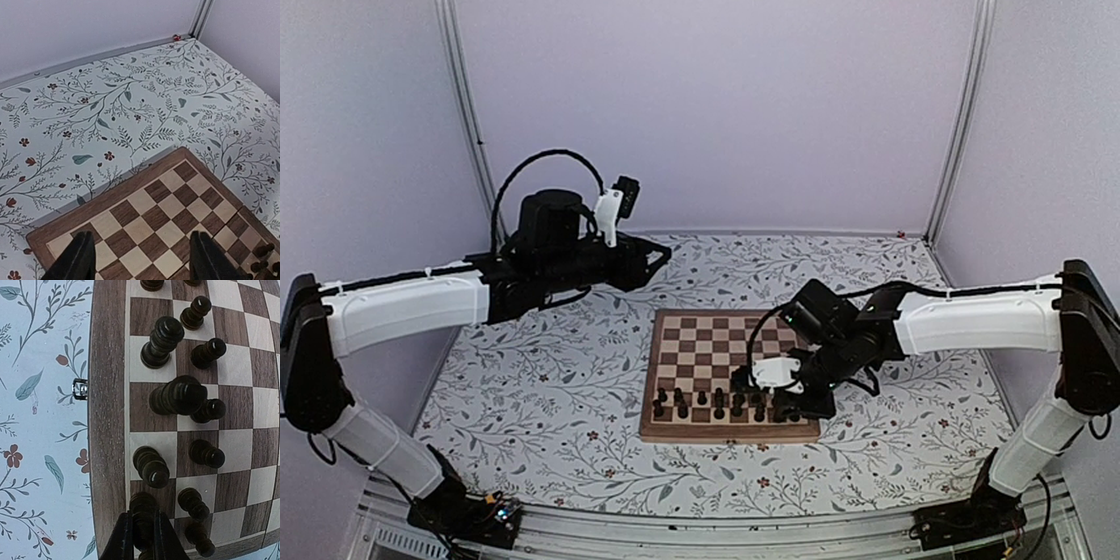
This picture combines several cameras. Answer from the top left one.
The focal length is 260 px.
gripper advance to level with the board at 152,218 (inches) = 7
